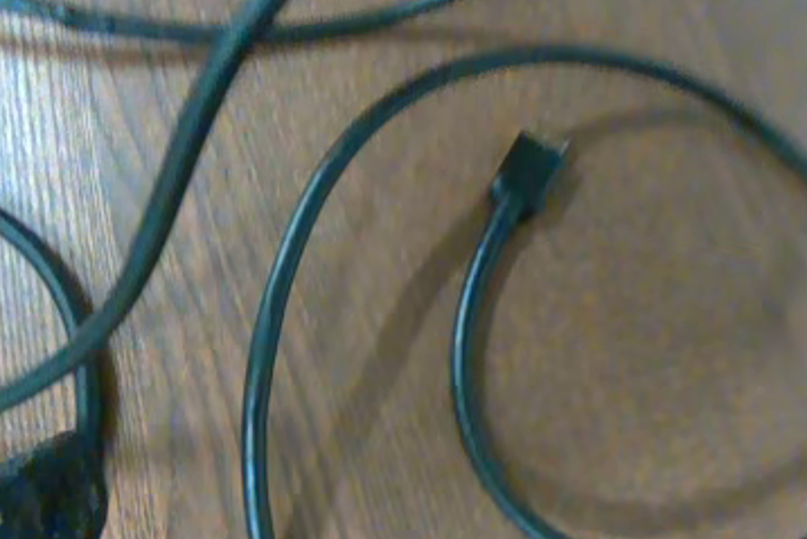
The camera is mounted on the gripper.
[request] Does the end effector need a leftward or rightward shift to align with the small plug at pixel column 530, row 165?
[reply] right
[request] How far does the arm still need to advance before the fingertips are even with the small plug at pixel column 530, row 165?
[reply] 126 millimetres
